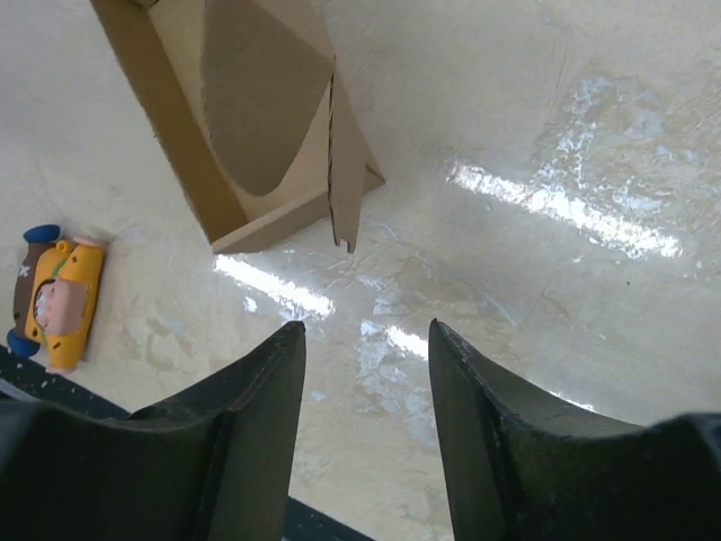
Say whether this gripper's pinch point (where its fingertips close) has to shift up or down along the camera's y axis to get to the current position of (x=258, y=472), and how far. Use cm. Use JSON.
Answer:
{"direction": "down", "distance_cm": 2.1}

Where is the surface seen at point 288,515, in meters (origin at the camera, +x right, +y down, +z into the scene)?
(-0.052, 0.153, 0.283)

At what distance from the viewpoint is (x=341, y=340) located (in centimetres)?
26.8

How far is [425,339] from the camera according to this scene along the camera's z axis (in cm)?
25.5

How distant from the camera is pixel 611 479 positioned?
0.043 metres

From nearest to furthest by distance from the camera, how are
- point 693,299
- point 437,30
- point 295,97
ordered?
1. point 295,97
2. point 693,299
3. point 437,30

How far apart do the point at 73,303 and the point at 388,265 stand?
0.207 m

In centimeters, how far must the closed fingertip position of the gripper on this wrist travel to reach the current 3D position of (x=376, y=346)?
11.6

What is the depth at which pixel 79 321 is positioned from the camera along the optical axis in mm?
293

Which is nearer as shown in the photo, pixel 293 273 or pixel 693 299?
pixel 693 299

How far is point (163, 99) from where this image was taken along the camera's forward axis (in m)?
0.255

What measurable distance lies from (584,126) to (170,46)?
0.835 feet

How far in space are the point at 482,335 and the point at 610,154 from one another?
0.115 metres

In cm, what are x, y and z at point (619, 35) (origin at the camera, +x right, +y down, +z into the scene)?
(12.6, -12.2, 22.1)

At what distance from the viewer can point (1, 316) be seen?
0.331 metres

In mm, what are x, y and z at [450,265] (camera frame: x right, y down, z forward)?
(45, -7, 249)

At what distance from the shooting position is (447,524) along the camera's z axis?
0.260m

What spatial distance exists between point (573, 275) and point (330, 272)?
13.6 centimetres

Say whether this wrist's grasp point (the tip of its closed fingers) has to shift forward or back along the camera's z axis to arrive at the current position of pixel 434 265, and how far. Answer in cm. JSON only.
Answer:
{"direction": "forward", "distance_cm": 10.2}

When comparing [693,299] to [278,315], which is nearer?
[693,299]

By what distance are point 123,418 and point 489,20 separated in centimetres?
34.5

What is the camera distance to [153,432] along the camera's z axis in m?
0.045

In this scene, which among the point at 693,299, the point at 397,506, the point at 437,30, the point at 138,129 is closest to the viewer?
the point at 693,299

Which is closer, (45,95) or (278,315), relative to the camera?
(278,315)

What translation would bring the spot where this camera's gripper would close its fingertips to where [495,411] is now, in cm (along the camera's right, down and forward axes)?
(2.3, 0.5, -7.5)

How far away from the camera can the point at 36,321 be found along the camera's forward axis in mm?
285

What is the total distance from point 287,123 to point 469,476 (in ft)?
0.302
